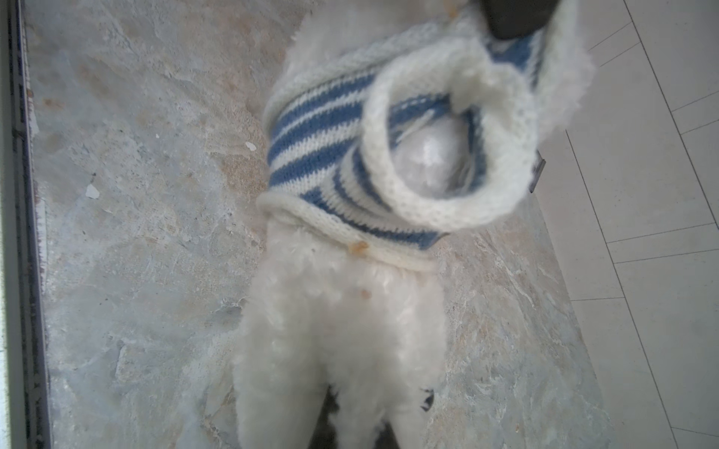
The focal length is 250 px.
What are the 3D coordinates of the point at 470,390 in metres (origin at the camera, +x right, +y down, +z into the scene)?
(0.147, 0.165, 0.299)

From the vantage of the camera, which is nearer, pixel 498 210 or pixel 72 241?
pixel 498 210

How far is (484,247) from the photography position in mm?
383

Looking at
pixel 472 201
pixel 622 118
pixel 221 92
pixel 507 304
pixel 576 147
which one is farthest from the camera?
pixel 576 147

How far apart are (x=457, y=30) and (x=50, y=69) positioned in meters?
0.243

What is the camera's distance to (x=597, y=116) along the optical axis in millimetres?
473

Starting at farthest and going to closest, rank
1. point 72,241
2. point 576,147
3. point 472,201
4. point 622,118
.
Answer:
1. point 576,147
2. point 622,118
3. point 72,241
4. point 472,201

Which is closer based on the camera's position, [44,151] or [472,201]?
[472,201]

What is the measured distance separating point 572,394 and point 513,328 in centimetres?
18.6

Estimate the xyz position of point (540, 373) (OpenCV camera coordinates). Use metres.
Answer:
(0.300, 0.190, 0.389)

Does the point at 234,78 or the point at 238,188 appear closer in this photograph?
the point at 238,188

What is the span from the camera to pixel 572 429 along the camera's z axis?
1.317 ft

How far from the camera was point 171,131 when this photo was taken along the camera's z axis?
0.191 meters

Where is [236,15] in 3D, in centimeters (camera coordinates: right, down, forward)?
(-10.5, -20.3, 24.3)

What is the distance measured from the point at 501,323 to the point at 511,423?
11.5 centimetres

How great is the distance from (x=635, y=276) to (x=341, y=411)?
0.648 meters

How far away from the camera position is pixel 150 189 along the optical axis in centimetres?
17.6

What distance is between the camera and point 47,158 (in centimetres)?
15.2

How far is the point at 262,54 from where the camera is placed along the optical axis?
0.249 metres

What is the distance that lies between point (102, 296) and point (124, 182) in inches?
2.78

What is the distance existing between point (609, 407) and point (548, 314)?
0.803 ft

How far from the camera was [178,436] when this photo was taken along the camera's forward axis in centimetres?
15.5

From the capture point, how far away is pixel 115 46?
0.184 meters
